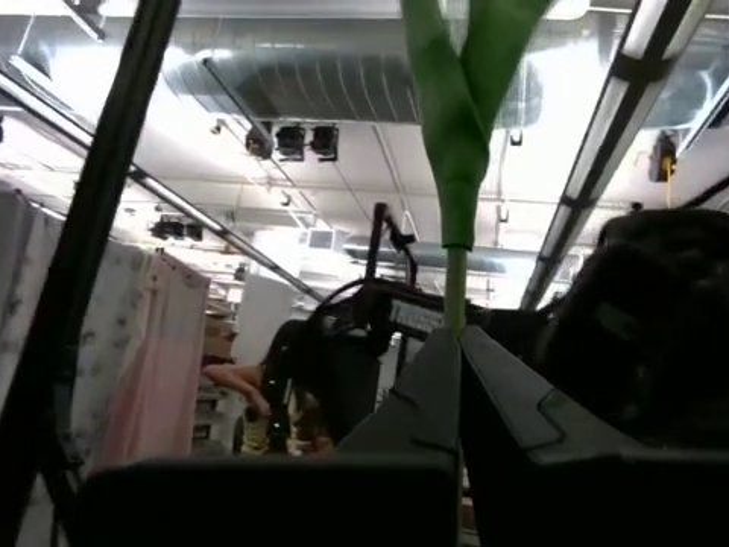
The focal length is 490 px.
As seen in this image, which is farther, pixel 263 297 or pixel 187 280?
pixel 263 297

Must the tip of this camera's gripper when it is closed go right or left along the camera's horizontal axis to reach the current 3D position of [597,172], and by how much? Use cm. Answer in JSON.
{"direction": "right", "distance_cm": 111.9}

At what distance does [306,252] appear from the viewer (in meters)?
5.39

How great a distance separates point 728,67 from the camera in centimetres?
205.4

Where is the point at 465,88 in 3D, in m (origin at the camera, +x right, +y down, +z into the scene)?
(0.024, -0.044, 0.115)

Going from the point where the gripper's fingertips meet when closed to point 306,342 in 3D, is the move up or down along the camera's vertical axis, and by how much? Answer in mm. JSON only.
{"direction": "down", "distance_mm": 53}

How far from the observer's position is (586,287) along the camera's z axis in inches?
8.10

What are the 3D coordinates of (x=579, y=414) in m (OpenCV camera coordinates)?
(0.030, 0.020, 0.066)

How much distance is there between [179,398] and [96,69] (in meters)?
2.02

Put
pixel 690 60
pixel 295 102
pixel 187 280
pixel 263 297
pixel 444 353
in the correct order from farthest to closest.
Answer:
pixel 263 297 → pixel 187 280 → pixel 295 102 → pixel 690 60 → pixel 444 353

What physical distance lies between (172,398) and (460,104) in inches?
134.60

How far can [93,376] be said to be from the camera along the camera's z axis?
8.585 ft

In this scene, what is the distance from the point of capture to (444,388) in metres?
0.08

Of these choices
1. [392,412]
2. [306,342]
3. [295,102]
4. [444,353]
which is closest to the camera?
[392,412]

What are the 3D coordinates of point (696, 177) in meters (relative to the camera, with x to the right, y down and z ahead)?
(2.379, -0.690, 3.338)

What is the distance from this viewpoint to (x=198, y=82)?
9.065 feet

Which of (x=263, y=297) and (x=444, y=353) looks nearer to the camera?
(x=444, y=353)

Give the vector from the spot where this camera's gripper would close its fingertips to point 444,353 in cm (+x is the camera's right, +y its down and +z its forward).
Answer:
(-0.3, -0.3, -1.7)

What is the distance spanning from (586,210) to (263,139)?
7.686 ft

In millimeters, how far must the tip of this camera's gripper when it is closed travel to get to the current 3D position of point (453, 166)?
42

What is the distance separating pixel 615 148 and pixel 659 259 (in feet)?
7.25

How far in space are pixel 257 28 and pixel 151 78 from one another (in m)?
2.20

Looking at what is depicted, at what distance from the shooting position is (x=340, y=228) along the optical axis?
5.31 m

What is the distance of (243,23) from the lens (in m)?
2.50

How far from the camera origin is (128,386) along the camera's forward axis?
110.64 inches

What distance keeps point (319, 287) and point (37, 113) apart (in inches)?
116.85

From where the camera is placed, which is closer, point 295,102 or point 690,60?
point 690,60
